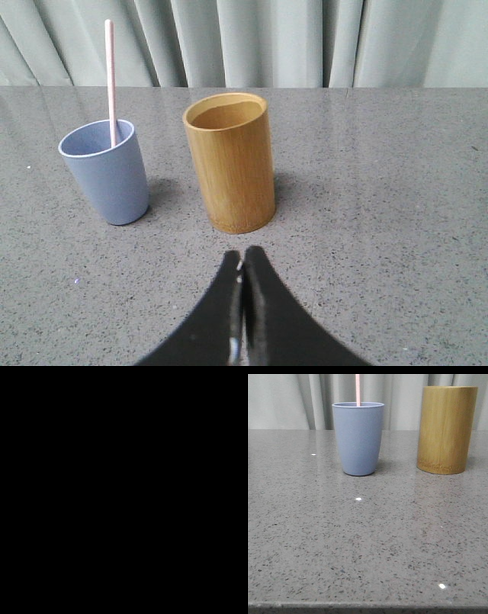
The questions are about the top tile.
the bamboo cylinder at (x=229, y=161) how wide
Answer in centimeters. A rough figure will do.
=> About 8 cm
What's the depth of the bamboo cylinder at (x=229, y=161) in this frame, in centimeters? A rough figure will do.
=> About 34 cm
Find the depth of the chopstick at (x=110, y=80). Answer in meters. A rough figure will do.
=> About 0.41 m
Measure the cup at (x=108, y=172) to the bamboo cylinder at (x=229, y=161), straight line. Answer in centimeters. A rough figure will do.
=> About 13 cm
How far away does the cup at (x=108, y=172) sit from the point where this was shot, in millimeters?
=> About 380 mm
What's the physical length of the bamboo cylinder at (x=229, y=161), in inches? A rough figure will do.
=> About 6 in
